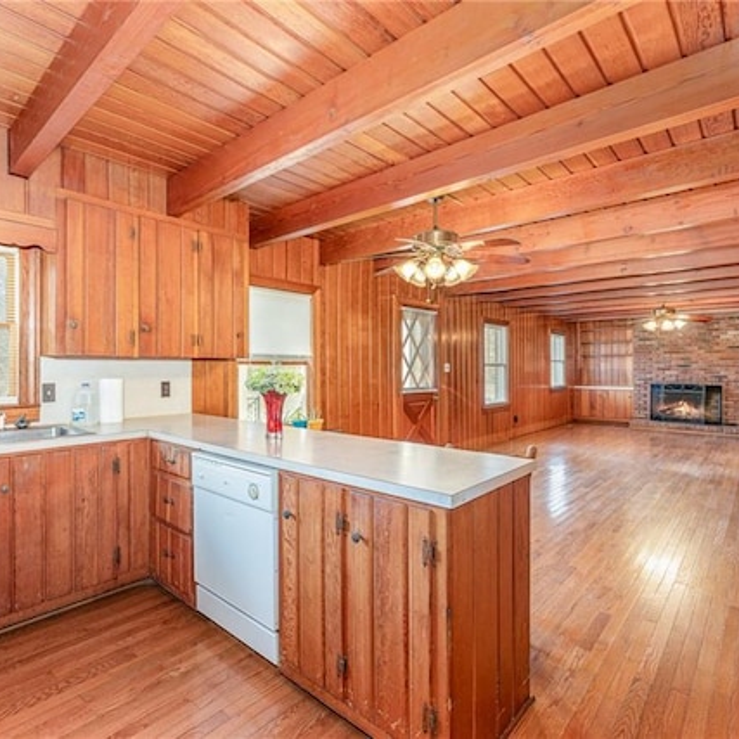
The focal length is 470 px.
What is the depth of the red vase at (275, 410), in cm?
248.2
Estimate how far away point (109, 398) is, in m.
3.15
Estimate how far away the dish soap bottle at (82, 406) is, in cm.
313.5
